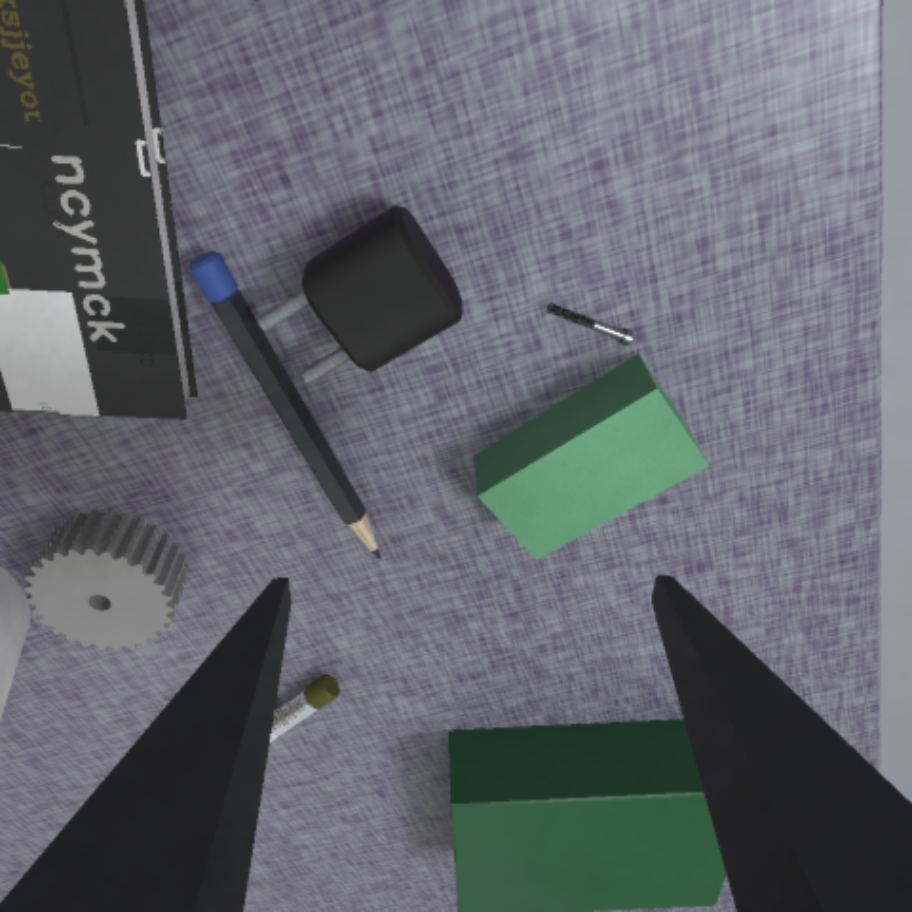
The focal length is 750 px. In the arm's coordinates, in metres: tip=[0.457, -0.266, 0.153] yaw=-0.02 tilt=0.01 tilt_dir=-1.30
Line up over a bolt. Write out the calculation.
Bolt: pixel (591, 323)
Spot straight below the gripper: (455, 373)
Error right in the image ≈ 0.039 m
Error up in the image ≈ 0.018 m
Image right, in the arm's axes = (cos(yaw), sin(yaw)) = (cos(-0.02), sin(-0.02)) = (1.000, -0.020)
Image up, in the arm's axes = (-sin(yaw), cos(yaw)) = (0.020, 1.000)
Move = error right * image right + error up * image up = 0.039 * (1.000, -0.020) + 0.018 * (0.020, 1.000) = (0.039, 0.017) m
Target = tip + move = (0.457, -0.266) + (0.039, 0.017) = (0.496, -0.249) m
Distance to move = sqrt(0.039^2 + 0.017^2) = 0.043 m
Already lined up (within 0.02 m)? 0.043 >= 0.02, so no
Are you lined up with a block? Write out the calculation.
Block: pixel (588, 458)
Spot straight below the gripper: (455, 373)
Error right in the image ≈ 0.038 m
Error up in the image ≈ -0.017 m
Image right, in the arm's axes = (cos(yaw), sin(yaw)) = (cos(-0.02), sin(-0.02)) = (1.000, -0.020)
Image up, in the arm's axes = (-sin(yaw), cos(yaw)) = (0.020, 1.000)
Move = error right * image right + error up * image up = 0.038 * (1.000, -0.020) + (-0.017) * (0.020, 1.000) = (0.038, -0.018) m
Target = tip + move = (0.457, -0.266) + (0.038, -0.018) = (0.495, -0.284) m
Distance to move = sqrt(0.038^2 + (-0.018)^2) = 0.042 m
Lined up (within 0.02 m)? 0.042 >= 0.02, so no
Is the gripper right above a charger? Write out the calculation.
Charger: pixel (375, 293)
Spot straight below the gripper: (455, 373)
Error right in the image ≈ -0.022 m
Error up in the image ≈ 0.035 m
Image right, in the arm's axes = (cos(yaw), sin(yaw)) = (cos(-0.02), sin(-0.02)) = (1.000, -0.020)
Image up, in the arm's axes = (-sin(yaw), cos(yaw)) = (0.020, 1.000)
Move = error right * image right + error up * image up = -0.022 * (1.000, -0.020) + 0.035 * (0.020, 1.000) = (-0.021, 0.035) m
Target = tip + move = (0.457, -0.266) + (-0.021, 0.035) = (0.436, -0.231) m
Distance to move = sqrt((-0.021)^2 + 0.035^2) = 0.041 m
Lined up (within 0.02 m)? 0.041 >= 0.02, so no
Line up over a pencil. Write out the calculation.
Pencil: pixel (280, 390)
Spot straight below the gripper: (455, 373)
Error right in the image ≈ -0.051 m
Error up in the image ≈ -0.001 m
Image right, in the arm's axes = (cos(yaw), sin(yaw)) = (cos(-0.02), sin(-0.02)) = (1.000, -0.020)
Image up, in the arm's axes = (-sin(yaw), cos(yaw)) = (0.020, 1.000)
Move = error right * image right + error up * image up = -0.051 * (1.000, -0.020) + (-0.001) * (0.020, 1.000) = (-0.051, 0.000) m
Target = tip + move = (0.457, -0.266) + (-0.051, 0.000) = (0.406, -0.266) m
Distance to move = sqrt((-0.051)^2 + 0.000^2) = 0.051 m
Already lined up (within 0.02 m)? 0.051 >= 0.02, so no
